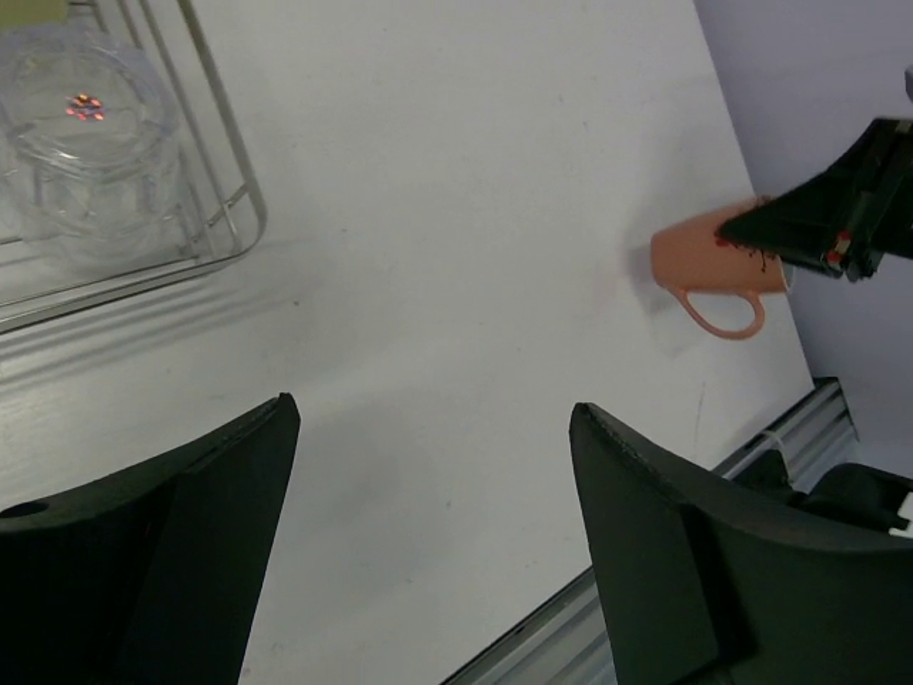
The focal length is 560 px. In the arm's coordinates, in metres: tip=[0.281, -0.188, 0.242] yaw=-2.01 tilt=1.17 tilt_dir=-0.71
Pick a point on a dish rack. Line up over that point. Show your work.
Dish rack: at (39, 293)
Where the gripper would land: (245, 440)
Offset right in the picture ≈ -0.114 m
Offset up in the picture ≈ 0.073 m
Picture right, in the arm's axes = (cos(yaw), sin(yaw)) = (cos(-2.01), sin(-2.01)) = (-0.425, -0.905)
Picture up, in the arm's axes = (-sin(yaw), cos(yaw)) = (0.905, -0.425)
Move = offset right · picture right + offset up · picture up = -0.114 · (-0.425, -0.905) + 0.073 · (0.905, -0.425) = (0.115, 0.072) m
New position = tip + move = (0.281, -0.188) + (0.115, 0.072) = (0.396, -0.116) m
Distance to move = √(0.115² + 0.072²) = 0.136 m
Lined up before the move (within 0.02 m)? 0.136 ≥ 0.02, so no
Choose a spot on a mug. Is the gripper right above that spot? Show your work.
Mug: at (692, 260)
Where the gripper would land: (245, 440)
Offset right in the picture ≈ 0.332 m
Offset up in the picture ≈ 0.159 m
Picture right, in the arm's axes = (cos(yaw), sin(yaw)) = (cos(-2.01), sin(-2.01)) = (-0.425, -0.905)
Picture up, in the arm's axes = (-sin(yaw), cos(yaw)) = (0.905, -0.425)
Move = offset right · picture right + offset up · picture up = 0.332 · (-0.425, -0.905) + 0.159 · (0.905, -0.425) = (0.003, -0.368) m
New position = tip + move = (0.281, -0.188) + (0.003, -0.368) = (0.284, -0.556) m
Distance to move = √(0.003² + (-0.368)²) = 0.368 m
Lined up (within 0.02 m)? 0.368 ≥ 0.02, so no
